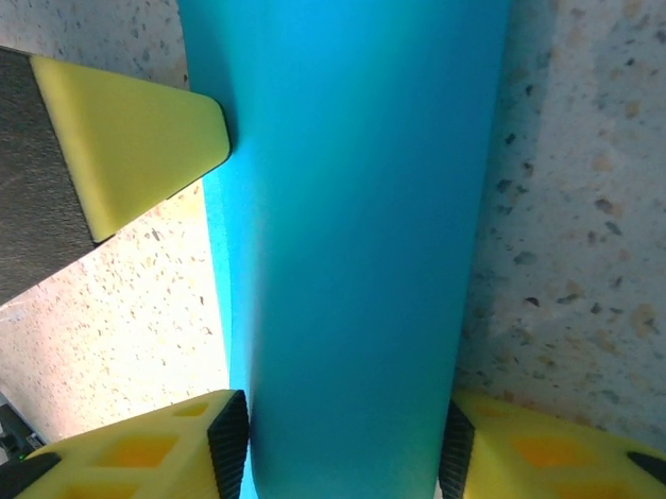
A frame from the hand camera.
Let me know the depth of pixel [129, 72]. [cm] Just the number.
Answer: 12.8
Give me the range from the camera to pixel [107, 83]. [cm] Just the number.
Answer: 7.7
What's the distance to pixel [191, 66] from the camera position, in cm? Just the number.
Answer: 10.7
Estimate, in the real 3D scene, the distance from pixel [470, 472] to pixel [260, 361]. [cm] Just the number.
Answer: 4.6
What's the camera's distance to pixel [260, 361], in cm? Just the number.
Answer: 8.9
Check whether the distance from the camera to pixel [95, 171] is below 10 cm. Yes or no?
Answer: yes
